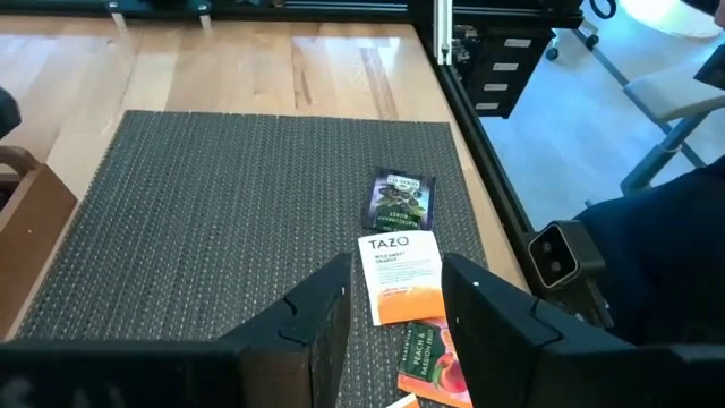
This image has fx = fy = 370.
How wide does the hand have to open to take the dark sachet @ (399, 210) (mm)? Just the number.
62
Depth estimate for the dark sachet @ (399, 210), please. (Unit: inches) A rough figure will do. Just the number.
14
